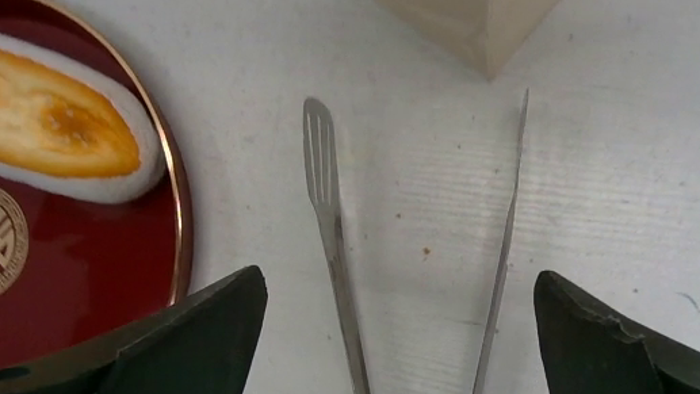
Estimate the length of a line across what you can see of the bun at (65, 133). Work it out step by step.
Physical size ≈ 6.8 cm
Opposite edges: (48, 189), (86, 67)
Size in the image = √((86 − 48)² + (189 − 67)²) = 128 px
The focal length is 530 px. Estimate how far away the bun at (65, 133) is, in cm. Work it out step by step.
Depth = focal length × physical size / size in the image = 530 × 6.8 / 128 = 28.2 cm
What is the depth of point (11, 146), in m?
0.27
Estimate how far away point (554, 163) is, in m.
0.28
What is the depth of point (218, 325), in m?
0.12
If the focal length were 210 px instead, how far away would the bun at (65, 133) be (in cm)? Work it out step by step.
Depth = focal length × physical size / size in the image = 210 × 6.8 / 128 = 11.2 cm
